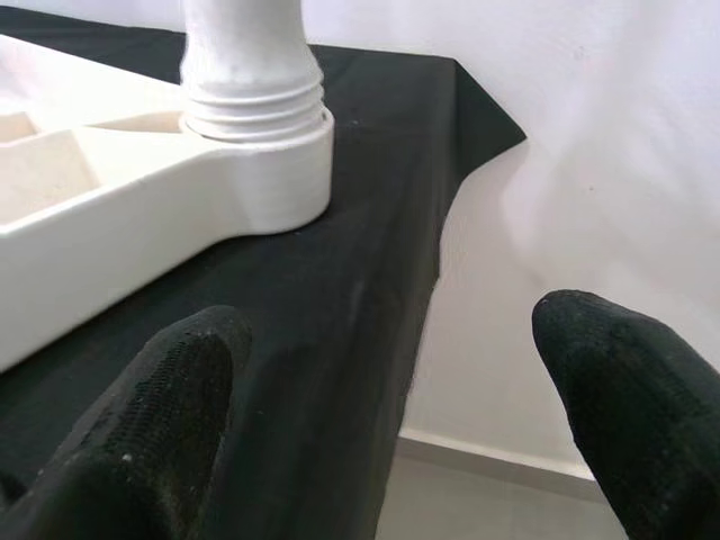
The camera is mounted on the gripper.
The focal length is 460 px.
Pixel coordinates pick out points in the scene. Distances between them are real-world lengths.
Q: The spot at pixel (533, 168) and the spot at pixel (189, 441): distance? Tell me briefly.
A: Close to 0.470 m.
Q: How far does the spot at pixel (300, 496) sit from the spot at pixel (225, 140)? Tell me briefly.
A: Around 0.134 m, point to point.
Q: How far does the camera sit from the spot at pixel (225, 140)? Answer in a sentence.
A: It's 0.183 m away.
Q: How much distance separates the camera from the spot at pixel (378, 41)? Answer in a sentence.
A: Its depth is about 0.453 m.
Q: Camera-to-spot at pixel (533, 168) range? Tell me briefly.
A: Approximately 0.472 m.
Q: How far off is the spot at pixel (513, 226) from whoever took this picture? Answer in a sentence.
A: That's 0.513 m.
